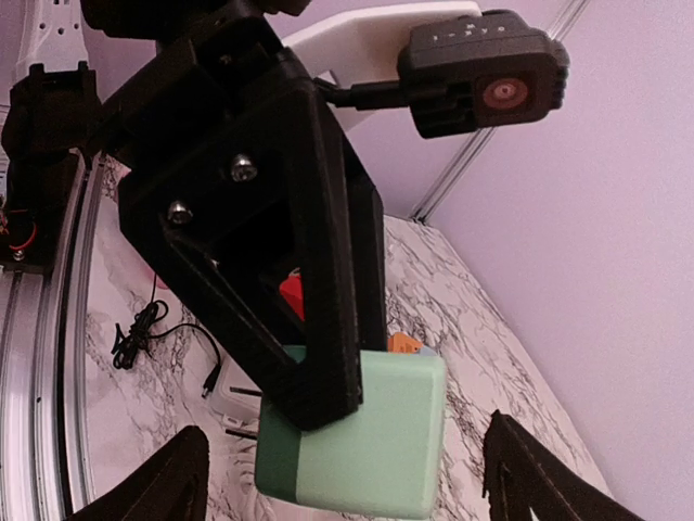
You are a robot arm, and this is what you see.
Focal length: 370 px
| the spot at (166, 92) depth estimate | 8 centimeters |
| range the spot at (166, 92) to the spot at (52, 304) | 28 centimeters |
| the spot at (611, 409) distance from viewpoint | 51 centimeters |
